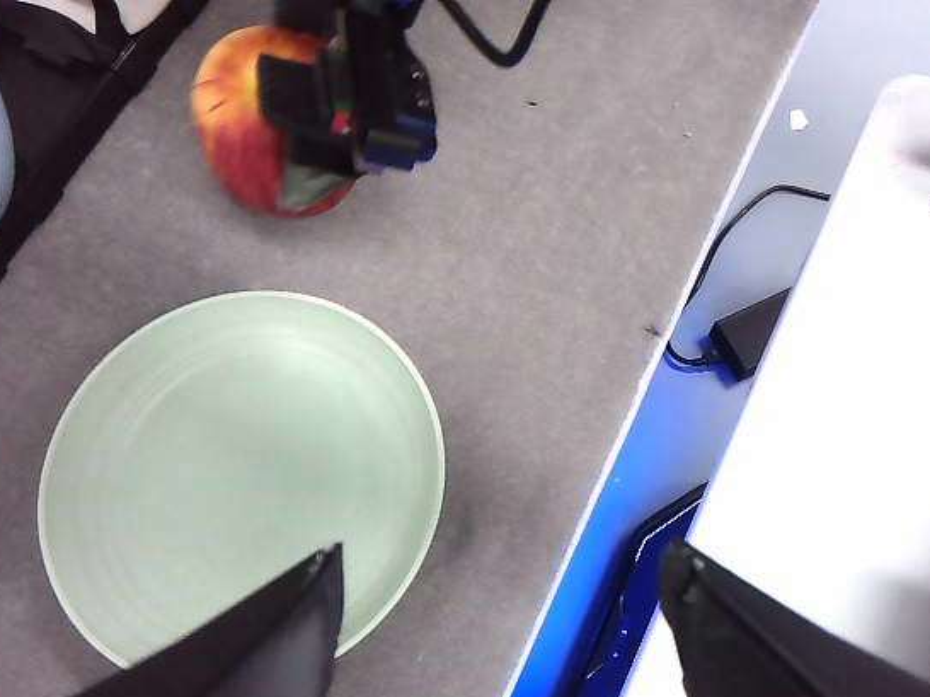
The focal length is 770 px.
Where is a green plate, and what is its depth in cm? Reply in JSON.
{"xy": [239, 469], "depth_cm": 40.4}
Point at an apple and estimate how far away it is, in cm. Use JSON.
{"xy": [256, 128], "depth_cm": 37.9}
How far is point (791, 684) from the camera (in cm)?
8.9
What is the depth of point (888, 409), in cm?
39.2
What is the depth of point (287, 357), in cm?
41.8
